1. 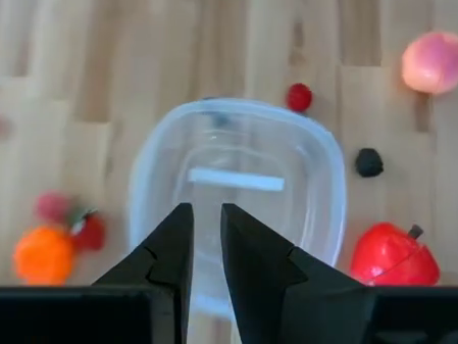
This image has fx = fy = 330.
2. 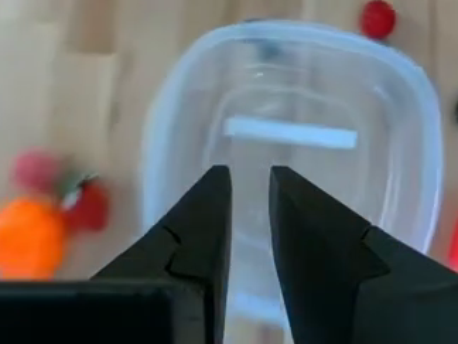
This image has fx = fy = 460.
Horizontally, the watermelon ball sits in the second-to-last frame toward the left.
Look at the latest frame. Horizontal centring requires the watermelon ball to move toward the right.
